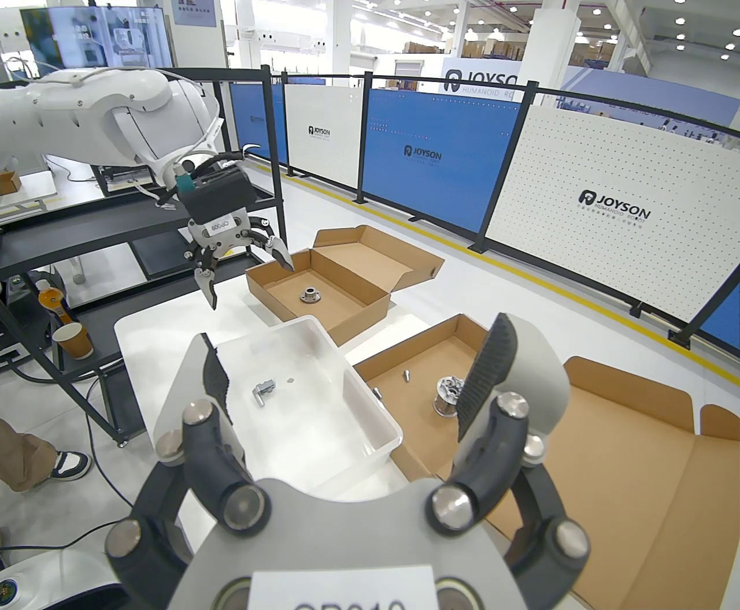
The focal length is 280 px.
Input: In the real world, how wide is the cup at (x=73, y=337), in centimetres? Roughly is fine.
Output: 7cm
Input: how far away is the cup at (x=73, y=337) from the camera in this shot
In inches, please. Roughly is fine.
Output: 28in
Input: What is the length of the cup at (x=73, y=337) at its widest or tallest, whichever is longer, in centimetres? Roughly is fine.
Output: 11cm
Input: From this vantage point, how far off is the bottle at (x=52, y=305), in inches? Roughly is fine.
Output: 29in
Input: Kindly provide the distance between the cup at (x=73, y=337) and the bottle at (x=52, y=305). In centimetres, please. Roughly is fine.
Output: 12cm
